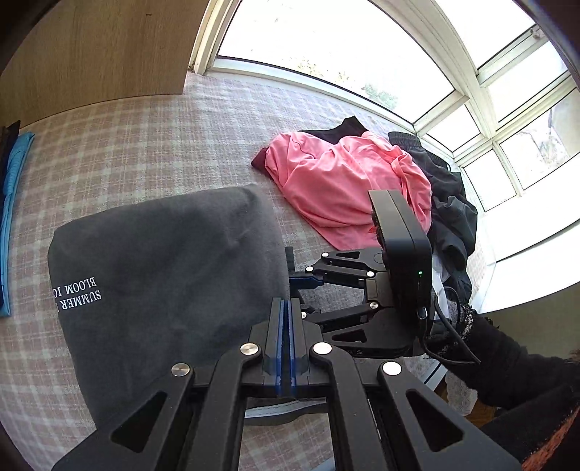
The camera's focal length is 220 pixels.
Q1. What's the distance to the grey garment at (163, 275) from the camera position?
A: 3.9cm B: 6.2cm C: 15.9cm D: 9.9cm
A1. C

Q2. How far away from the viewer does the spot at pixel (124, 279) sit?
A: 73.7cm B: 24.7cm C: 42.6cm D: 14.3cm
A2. D

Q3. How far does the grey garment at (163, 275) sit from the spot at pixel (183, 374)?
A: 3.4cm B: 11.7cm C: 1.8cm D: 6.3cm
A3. B

